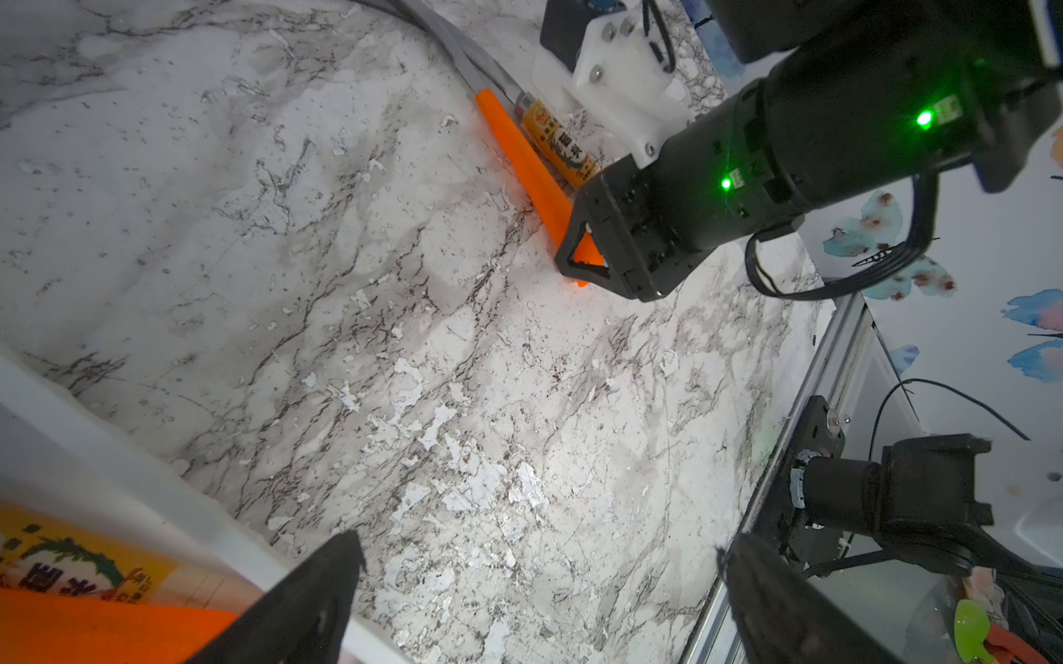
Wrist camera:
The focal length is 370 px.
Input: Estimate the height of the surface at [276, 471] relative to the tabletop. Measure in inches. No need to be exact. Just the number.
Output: 0
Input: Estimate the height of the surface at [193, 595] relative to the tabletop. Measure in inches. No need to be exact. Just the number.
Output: 1
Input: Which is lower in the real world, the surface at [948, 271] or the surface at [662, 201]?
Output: surface at [948, 271]
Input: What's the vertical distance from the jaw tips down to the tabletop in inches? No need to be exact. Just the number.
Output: 6
